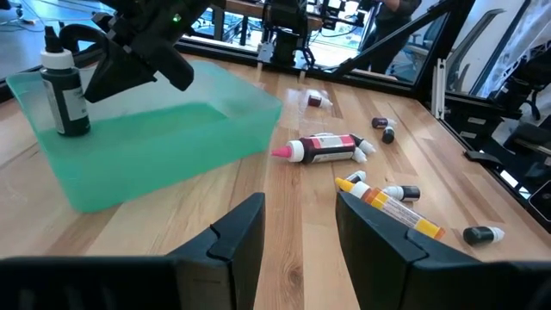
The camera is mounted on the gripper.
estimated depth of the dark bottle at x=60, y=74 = 29.3 cm
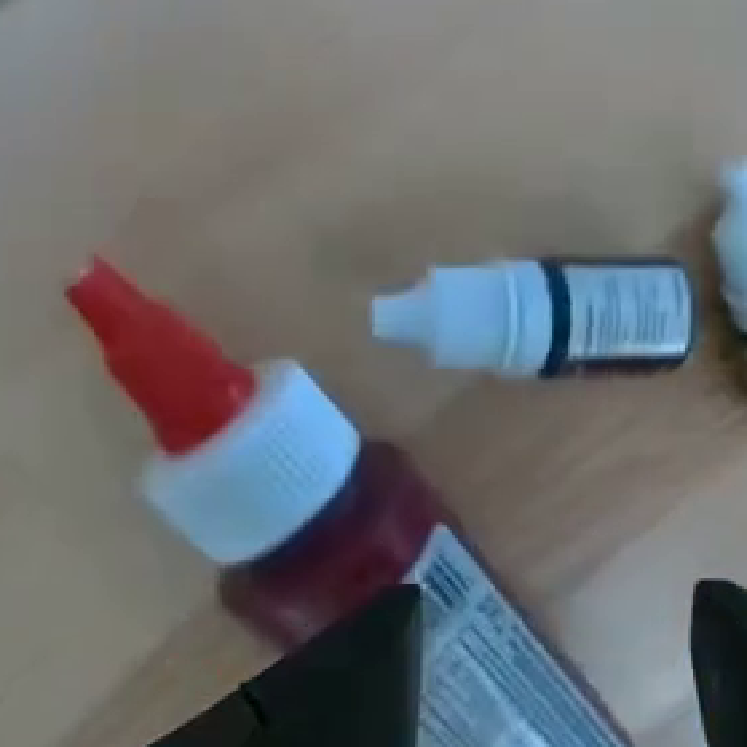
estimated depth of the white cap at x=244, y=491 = 11.4 cm
